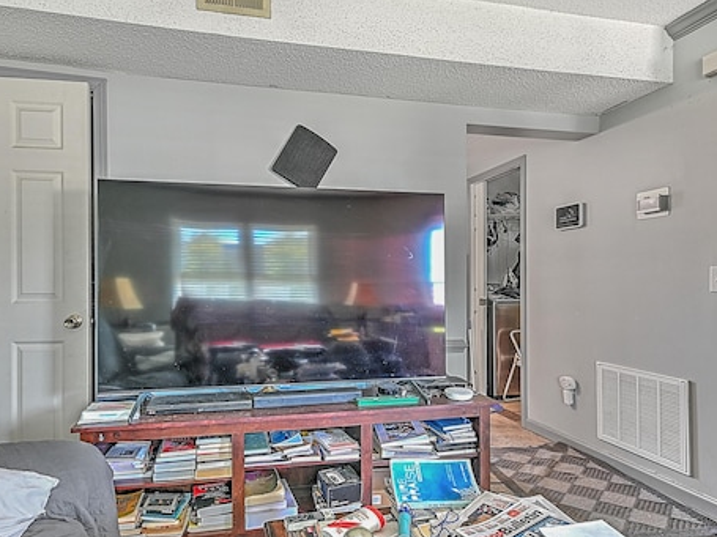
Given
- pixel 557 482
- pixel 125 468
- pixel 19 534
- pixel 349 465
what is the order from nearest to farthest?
1. pixel 19 534
2. pixel 125 468
3. pixel 349 465
4. pixel 557 482

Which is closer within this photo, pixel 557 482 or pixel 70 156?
pixel 70 156

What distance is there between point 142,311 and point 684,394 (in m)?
2.42

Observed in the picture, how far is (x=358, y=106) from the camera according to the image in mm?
2695

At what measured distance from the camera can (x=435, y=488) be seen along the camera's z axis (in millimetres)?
1676

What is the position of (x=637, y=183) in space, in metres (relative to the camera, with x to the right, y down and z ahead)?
(1.43, -0.43, 2.83)

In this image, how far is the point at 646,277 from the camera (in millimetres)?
2758

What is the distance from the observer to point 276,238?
2.27 m

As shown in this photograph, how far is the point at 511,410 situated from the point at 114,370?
3.22 m

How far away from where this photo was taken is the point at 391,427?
2344mm

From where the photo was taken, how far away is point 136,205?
2.12 meters

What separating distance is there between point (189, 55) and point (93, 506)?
1.70 metres

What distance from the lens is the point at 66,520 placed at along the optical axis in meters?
1.45

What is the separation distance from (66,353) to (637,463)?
2.81 meters

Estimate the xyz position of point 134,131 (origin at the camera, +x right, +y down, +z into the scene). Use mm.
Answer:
(-1013, -619, 2385)

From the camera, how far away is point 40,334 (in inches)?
87.8

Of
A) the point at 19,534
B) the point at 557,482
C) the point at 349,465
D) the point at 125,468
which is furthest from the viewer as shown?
the point at 557,482

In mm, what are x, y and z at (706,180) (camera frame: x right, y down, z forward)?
(1527, -387, 2443)

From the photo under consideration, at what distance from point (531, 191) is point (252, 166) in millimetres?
2071

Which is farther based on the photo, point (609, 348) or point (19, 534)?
point (609, 348)

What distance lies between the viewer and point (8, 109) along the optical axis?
2.20 metres

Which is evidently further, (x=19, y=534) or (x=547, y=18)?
(x=547, y=18)

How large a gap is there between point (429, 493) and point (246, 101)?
6.16 feet
